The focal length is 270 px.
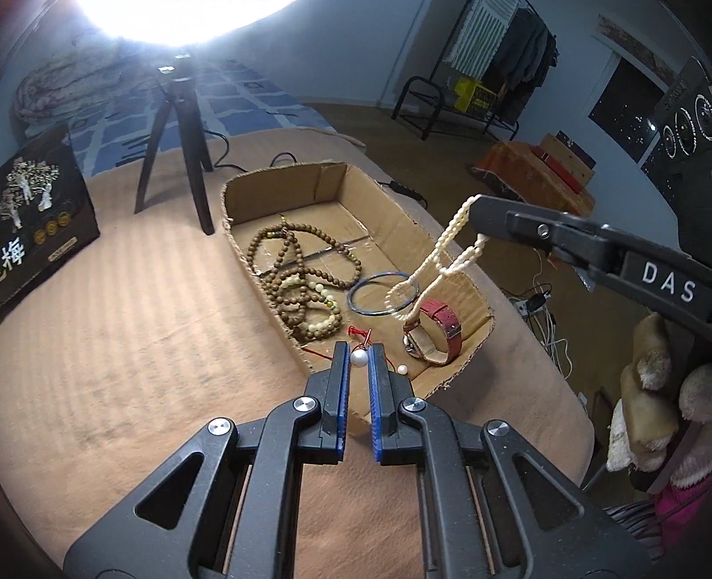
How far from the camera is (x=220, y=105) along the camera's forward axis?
0.526 m

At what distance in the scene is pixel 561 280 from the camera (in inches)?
45.06

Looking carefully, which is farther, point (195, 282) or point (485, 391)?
point (485, 391)

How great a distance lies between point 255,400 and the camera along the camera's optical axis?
0.193m

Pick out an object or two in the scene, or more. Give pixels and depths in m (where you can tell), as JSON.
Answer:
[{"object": "pearl earring", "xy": [358, 357]}, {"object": "loose pearl", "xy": [402, 369]}, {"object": "tan blanket", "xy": [134, 312], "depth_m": 0.196}, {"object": "cardboard box", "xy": [240, 247]}, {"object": "pearl necklace", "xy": [438, 256]}, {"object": "blue bangle", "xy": [384, 294]}]

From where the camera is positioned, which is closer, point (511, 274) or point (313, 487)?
point (313, 487)

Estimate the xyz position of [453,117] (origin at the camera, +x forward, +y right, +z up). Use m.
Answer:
(2.146, 0.915, 1.548)

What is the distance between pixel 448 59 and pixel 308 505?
2045 mm

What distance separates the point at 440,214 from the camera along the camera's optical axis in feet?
3.637

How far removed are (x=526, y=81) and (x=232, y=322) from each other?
8.179ft

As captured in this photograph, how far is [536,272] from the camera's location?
108.4cm

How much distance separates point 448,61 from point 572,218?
1.902m

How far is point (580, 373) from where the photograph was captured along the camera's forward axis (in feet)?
2.604

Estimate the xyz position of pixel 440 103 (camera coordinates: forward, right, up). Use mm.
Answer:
(1396, 526, 1105)

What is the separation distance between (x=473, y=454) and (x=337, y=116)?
180.6 centimetres

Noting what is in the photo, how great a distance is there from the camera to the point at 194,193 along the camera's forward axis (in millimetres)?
254

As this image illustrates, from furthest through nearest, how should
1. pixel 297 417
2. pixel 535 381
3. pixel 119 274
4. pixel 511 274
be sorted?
pixel 511 274
pixel 535 381
pixel 119 274
pixel 297 417

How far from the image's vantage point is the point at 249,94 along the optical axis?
24.46 inches
